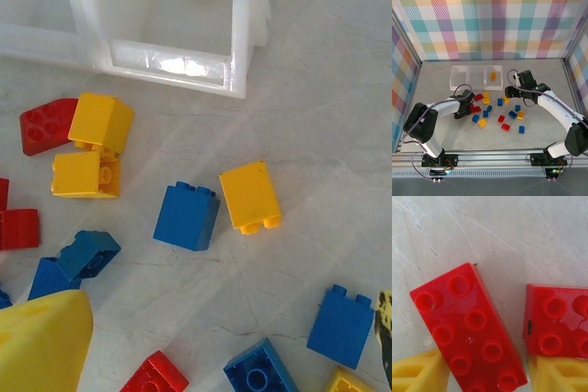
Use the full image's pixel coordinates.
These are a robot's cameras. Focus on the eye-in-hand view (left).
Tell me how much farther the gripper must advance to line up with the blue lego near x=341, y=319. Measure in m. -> 0.095
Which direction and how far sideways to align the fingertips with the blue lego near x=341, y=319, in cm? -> 7.0 right
